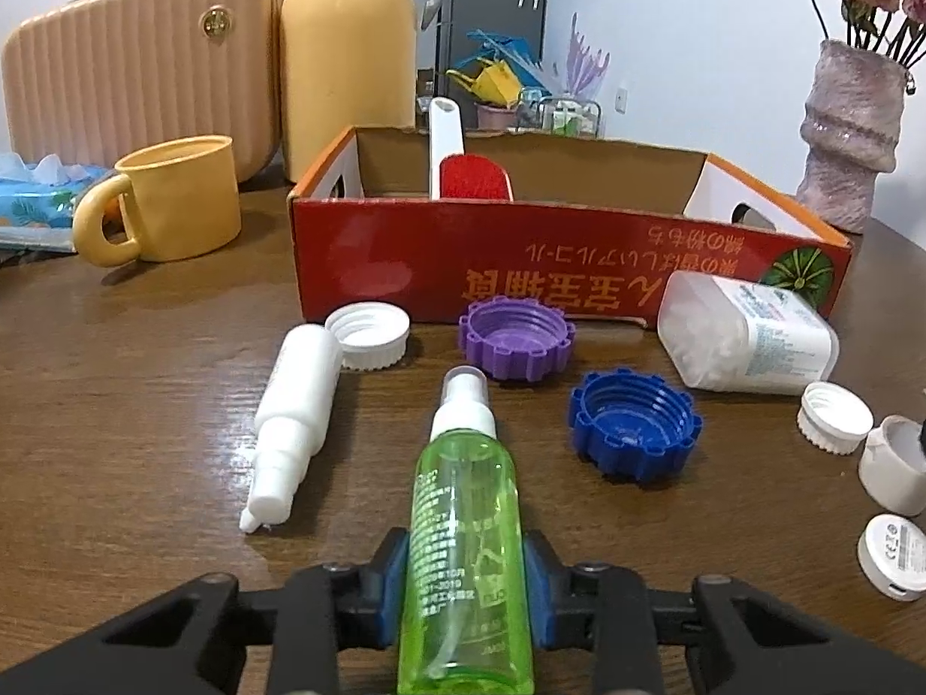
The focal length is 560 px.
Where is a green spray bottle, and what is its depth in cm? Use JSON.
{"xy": [463, 631], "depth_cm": 11.3}
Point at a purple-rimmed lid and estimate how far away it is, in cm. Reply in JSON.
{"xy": [522, 339], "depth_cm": 26.8}
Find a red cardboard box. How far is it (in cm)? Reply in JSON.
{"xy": [601, 221], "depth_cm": 26.4}
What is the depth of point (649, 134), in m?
1.555
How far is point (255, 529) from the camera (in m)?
0.186
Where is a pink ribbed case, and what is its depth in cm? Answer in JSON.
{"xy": [117, 71], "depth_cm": 39.2}
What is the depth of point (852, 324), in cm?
35.3
